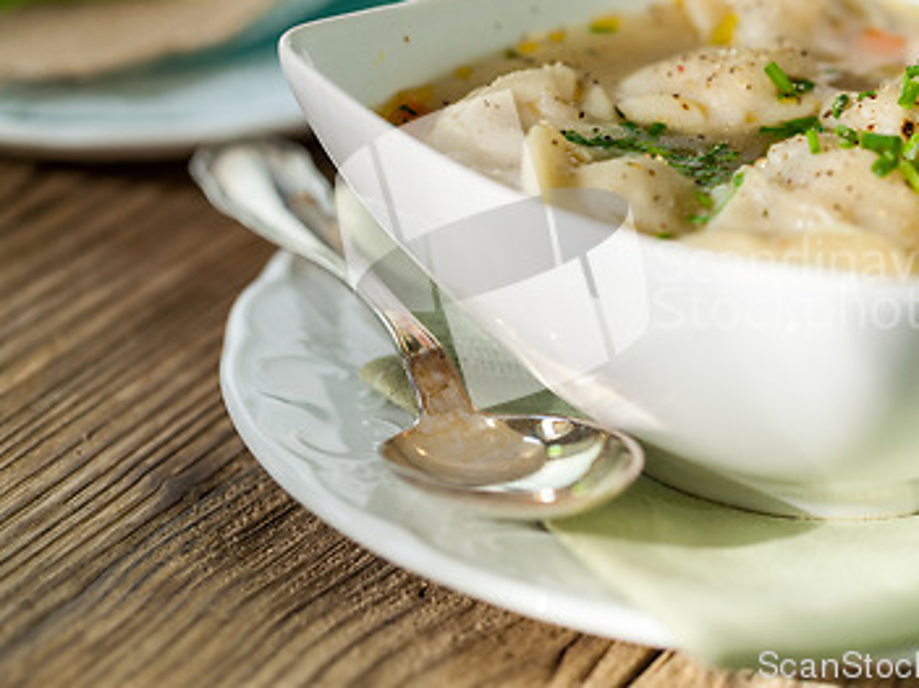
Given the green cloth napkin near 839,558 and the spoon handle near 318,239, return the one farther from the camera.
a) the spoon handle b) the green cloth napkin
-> a) the spoon handle
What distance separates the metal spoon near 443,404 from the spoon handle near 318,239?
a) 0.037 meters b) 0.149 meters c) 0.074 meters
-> c) 0.074 meters
